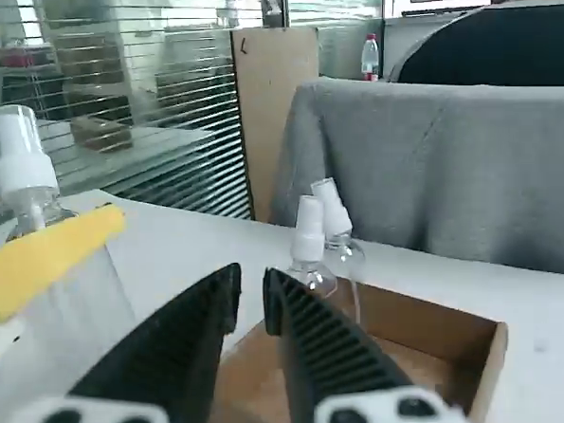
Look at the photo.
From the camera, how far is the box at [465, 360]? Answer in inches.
13.7
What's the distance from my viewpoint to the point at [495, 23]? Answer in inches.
25.4
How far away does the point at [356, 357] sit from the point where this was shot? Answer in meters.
0.092
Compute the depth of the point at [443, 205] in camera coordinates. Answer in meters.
0.487
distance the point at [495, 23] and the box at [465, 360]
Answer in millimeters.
529
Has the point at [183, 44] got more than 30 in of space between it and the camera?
Yes
